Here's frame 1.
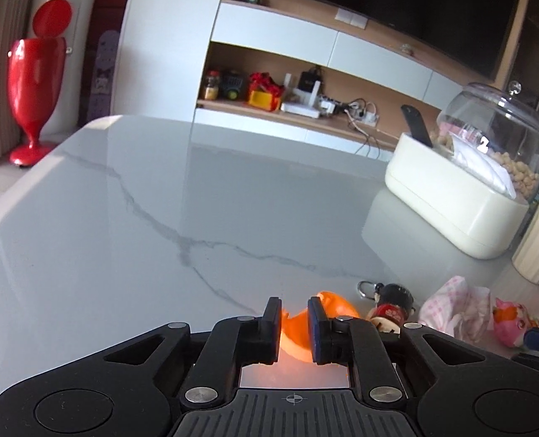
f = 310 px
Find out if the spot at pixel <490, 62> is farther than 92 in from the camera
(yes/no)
no
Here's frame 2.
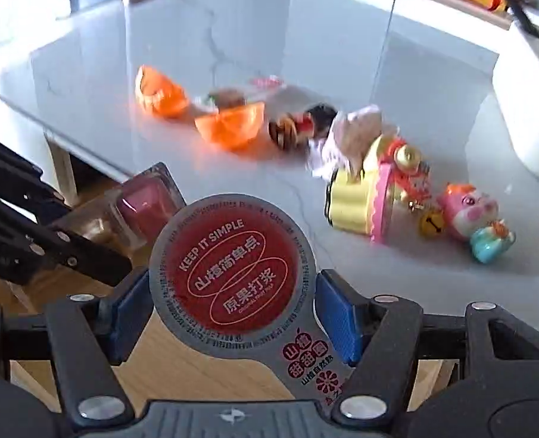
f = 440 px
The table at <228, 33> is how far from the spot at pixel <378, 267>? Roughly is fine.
around 17 in
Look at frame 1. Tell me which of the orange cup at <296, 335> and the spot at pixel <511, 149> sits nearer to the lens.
the orange cup at <296, 335>
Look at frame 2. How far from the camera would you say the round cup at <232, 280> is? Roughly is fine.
around 5 in
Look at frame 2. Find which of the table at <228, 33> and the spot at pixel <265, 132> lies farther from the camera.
the table at <228, 33>
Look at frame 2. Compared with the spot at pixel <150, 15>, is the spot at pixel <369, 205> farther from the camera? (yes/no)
no
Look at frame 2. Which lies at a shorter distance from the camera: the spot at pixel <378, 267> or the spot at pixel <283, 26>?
the spot at pixel <378, 267>
